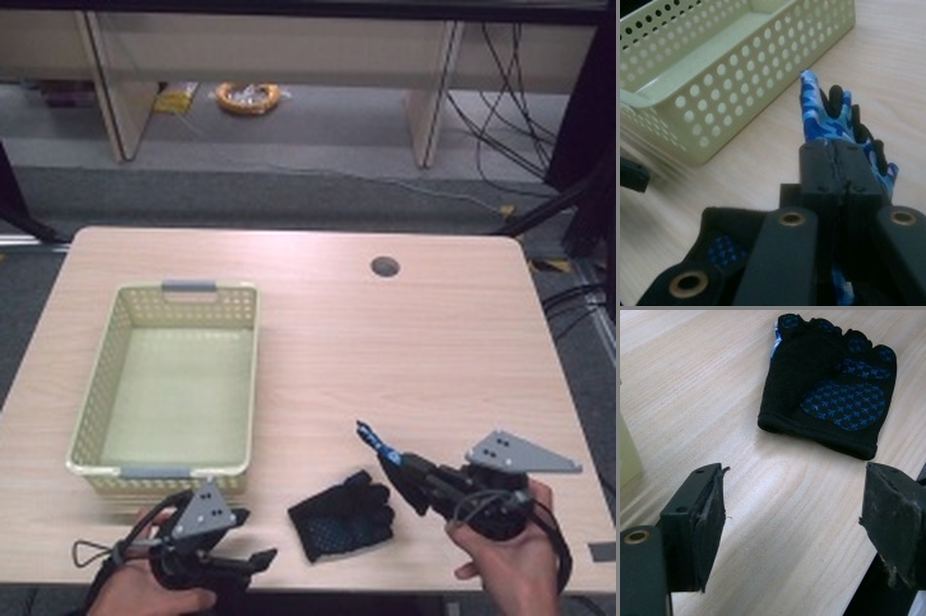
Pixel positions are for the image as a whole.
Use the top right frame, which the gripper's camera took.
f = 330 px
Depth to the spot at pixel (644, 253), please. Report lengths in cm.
26.1
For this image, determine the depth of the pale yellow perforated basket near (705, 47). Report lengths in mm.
467
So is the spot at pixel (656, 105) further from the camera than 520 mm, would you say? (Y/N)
N
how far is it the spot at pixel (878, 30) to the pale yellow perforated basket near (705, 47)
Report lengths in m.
0.240
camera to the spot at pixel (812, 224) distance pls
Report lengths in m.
0.067
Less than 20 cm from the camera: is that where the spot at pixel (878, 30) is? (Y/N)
N
